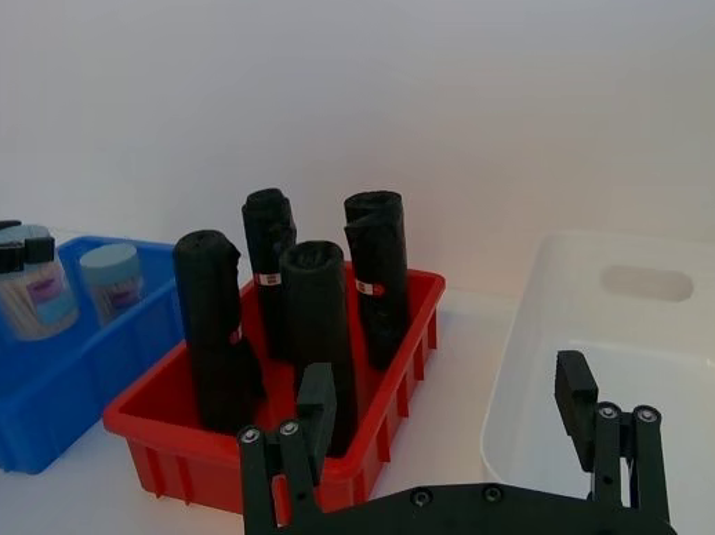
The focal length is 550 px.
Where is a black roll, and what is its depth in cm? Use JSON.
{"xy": [228, 379], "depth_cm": 39.5}
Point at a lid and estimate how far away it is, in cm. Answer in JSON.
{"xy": [113, 262], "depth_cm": 51.4}
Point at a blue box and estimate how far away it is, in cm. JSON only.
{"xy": [55, 384], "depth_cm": 39.0}
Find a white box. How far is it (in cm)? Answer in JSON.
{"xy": [693, 331], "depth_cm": 48.1}
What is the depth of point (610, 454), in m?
0.132
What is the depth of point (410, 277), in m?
0.520
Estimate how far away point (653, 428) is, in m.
0.139
